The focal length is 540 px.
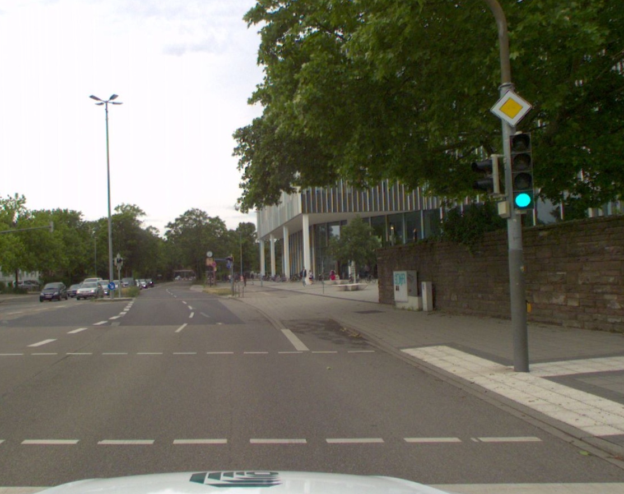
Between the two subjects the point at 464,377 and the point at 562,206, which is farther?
the point at 562,206

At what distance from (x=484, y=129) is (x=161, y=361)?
25.6 feet

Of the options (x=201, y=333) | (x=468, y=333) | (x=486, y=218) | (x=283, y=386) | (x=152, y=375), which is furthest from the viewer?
(x=486, y=218)

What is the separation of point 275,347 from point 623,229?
7098 millimetres

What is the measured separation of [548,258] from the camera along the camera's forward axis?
13.6 meters

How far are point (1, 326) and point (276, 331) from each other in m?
9.43

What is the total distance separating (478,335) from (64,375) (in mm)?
8506

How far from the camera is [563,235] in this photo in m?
13.1

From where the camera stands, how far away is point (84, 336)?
1336 centimetres

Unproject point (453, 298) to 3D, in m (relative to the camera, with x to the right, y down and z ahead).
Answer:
(4.18, 1.60, 17.61)

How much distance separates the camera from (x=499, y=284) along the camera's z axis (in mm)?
15300

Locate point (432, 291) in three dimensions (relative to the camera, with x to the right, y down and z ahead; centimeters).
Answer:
(378, 147, 1879)

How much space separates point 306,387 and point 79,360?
462cm

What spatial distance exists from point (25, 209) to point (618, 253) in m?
67.7

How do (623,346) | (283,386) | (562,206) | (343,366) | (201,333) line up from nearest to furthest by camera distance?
(283,386) → (343,366) → (623,346) → (201,333) → (562,206)

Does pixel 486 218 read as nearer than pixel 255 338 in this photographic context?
No

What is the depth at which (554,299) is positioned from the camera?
13.4 m

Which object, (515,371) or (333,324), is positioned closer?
(515,371)

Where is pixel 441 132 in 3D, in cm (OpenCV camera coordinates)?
(259, -236, 1213)

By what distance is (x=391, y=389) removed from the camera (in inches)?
287

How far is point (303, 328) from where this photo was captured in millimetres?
15705

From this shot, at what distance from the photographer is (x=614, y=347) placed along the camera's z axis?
9816 millimetres

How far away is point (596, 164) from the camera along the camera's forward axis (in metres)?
14.1
